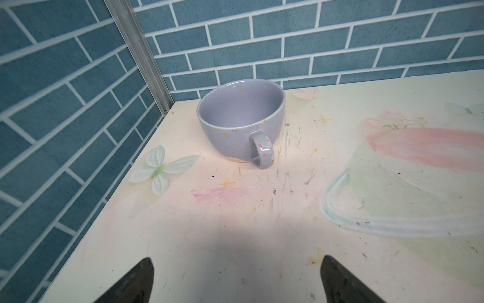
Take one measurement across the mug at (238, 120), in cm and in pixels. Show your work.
Real size ≈ 12.6 cm
Opposite edges: (230, 158), (247, 79)
Size in the image = √((247 - 230)² + (158 - 79)²) = 81 px
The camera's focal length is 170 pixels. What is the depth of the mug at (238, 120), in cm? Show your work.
Depth = focal length · real size / size in the image = 170 · 12.6 / 81 = 26.4 cm
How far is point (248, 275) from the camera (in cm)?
16.6
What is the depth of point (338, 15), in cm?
31.5
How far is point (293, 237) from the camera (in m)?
0.181
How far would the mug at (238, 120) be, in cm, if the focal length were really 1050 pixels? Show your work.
Depth = focal length · real size / size in the image = 1050 · 12.6 / 81 = 163.3 cm
